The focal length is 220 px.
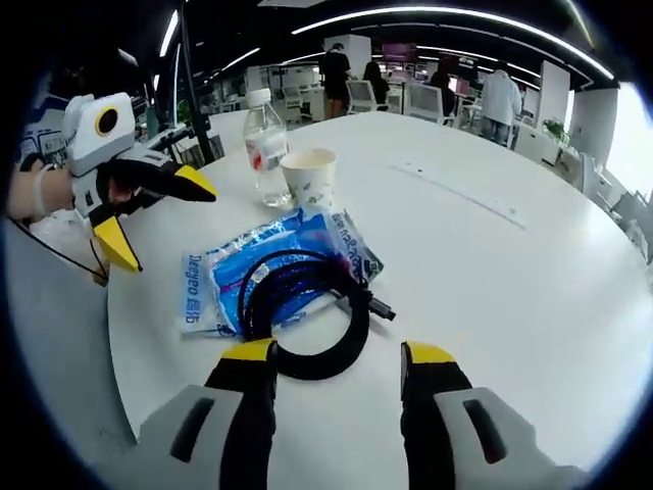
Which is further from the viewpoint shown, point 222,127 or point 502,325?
point 222,127

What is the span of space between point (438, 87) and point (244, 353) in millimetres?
2758

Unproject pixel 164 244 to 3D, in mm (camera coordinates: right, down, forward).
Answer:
(-286, -6, 277)

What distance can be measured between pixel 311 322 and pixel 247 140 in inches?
9.49

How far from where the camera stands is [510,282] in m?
0.191

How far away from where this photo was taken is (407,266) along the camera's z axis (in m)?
0.221

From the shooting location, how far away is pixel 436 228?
26.3cm

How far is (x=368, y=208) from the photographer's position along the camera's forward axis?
29.9 cm

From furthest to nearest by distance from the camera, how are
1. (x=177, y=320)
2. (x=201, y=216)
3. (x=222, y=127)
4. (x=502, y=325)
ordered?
1. (x=222, y=127)
2. (x=201, y=216)
3. (x=177, y=320)
4. (x=502, y=325)

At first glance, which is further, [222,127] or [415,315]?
[222,127]

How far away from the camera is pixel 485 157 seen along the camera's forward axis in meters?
0.476

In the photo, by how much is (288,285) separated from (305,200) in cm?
11.3

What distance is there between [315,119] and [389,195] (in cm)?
426.1

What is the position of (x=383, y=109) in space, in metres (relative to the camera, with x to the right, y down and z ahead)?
(0.621, -1.818, 2.358)

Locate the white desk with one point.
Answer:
(531,265)

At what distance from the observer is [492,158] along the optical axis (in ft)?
1.559

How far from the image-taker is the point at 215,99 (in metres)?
3.734

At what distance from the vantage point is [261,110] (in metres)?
0.226
